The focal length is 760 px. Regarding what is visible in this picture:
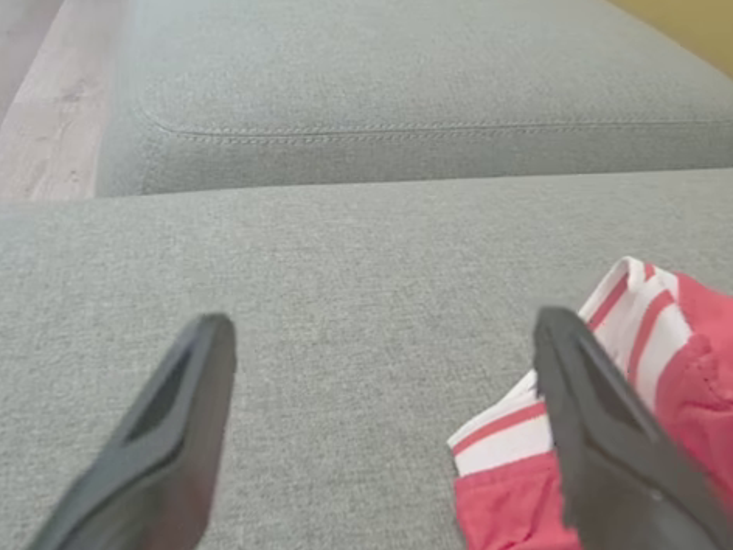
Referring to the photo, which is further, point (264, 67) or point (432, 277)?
point (264, 67)

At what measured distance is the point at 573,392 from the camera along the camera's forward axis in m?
0.09

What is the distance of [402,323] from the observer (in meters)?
0.28

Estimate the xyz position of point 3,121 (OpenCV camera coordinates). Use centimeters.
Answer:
(-63.7, -26.9, 133.7)

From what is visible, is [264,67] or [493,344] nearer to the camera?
[493,344]

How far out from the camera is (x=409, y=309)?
0.940ft

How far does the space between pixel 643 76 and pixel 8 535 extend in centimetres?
59.7

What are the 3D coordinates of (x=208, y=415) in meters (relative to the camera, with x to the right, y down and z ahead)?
(-0.018, 0.017, 0.090)

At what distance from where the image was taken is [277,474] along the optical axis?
8.55 inches

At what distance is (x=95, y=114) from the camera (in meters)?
1.39

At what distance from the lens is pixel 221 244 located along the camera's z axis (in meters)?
0.33

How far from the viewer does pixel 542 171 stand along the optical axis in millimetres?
586

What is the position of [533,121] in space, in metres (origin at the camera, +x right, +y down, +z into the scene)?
(0.129, -0.118, 0.583)

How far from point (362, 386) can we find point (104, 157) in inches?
16.84

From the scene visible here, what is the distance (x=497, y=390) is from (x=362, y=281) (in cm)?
7.9

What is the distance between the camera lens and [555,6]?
77.0 centimetres

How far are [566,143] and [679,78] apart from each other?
14.5cm

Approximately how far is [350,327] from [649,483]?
204 millimetres

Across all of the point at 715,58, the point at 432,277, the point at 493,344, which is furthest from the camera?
the point at 715,58

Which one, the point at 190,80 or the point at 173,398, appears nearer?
the point at 173,398

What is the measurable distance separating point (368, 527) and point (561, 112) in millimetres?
460

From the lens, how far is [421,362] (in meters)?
0.26

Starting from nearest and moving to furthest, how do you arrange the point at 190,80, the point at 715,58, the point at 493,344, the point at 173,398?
the point at 173,398, the point at 493,344, the point at 190,80, the point at 715,58
